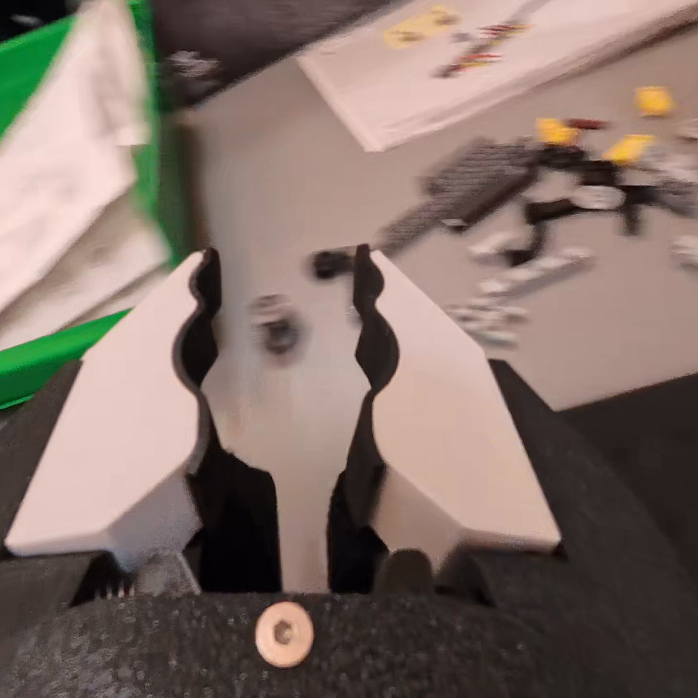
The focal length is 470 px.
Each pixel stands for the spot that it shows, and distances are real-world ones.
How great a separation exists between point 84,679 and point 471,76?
0.413m

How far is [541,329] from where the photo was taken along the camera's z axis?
23.6 cm

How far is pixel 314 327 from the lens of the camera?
257 millimetres

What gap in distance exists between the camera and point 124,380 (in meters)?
0.085

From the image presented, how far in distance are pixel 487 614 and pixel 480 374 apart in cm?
4.7

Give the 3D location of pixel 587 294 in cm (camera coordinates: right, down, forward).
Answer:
(11.4, -3.0, 24.3)

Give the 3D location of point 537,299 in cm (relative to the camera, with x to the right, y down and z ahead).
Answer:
(9.2, -2.8, 24.6)

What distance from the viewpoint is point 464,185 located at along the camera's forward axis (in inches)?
11.30

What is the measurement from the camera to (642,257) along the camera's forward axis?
0.251m

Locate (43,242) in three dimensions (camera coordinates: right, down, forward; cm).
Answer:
(-14.3, -5.1, 19.7)

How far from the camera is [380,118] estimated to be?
352mm

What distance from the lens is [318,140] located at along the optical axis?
1.158 feet

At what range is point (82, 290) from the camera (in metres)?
0.220

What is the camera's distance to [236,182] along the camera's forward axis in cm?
34.0
